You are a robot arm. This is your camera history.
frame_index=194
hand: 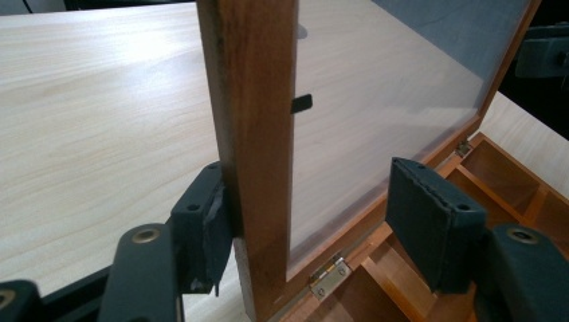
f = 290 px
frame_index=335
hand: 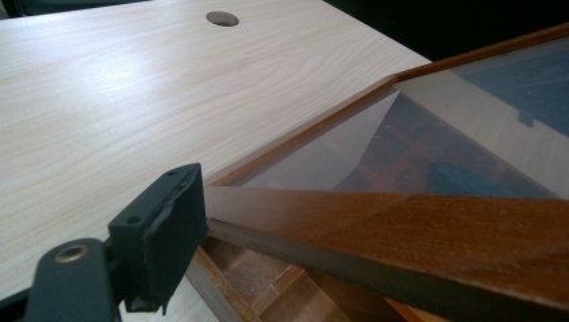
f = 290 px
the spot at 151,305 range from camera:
0.067 m
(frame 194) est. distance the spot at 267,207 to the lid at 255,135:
0.025 m
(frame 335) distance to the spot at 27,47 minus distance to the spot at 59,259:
0.243 m
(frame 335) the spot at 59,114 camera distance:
0.257 m
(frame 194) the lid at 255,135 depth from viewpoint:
0.070 m
